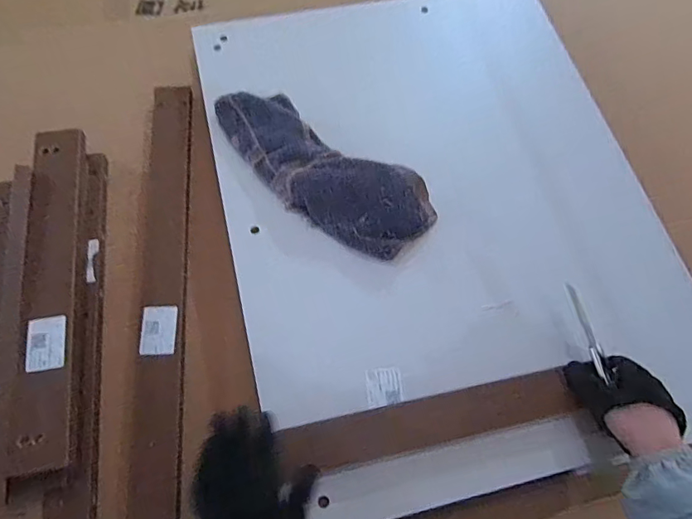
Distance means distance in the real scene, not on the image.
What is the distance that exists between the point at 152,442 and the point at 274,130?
15.77 inches

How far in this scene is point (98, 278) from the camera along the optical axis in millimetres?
605

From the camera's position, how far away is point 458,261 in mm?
586

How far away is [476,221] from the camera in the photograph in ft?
2.00

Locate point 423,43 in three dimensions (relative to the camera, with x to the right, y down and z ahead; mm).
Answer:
(123, -339, 778)

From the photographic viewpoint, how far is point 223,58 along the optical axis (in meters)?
0.70

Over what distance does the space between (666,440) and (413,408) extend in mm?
240

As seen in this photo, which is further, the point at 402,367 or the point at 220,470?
the point at 402,367

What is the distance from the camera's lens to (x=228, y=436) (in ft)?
1.47

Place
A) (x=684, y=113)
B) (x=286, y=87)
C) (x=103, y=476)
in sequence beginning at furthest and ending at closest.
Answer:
(x=684, y=113)
(x=286, y=87)
(x=103, y=476)

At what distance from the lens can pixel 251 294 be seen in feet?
1.84

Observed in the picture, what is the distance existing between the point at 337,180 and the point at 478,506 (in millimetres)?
407

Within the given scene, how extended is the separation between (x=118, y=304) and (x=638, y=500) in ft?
2.00

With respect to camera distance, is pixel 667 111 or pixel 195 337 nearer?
pixel 195 337

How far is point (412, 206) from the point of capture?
58.5 cm

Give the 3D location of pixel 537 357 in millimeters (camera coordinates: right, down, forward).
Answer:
(220, 114, 541)

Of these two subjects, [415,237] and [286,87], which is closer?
[415,237]

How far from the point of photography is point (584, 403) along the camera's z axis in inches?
19.87

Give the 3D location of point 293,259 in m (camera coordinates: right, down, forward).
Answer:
(-0.064, 0.001, 0.580)

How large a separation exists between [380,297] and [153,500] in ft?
1.10

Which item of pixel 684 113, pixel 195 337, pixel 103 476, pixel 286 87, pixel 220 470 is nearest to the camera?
pixel 220 470

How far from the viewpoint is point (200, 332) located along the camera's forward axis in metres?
0.58

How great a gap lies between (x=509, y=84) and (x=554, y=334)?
41.5cm
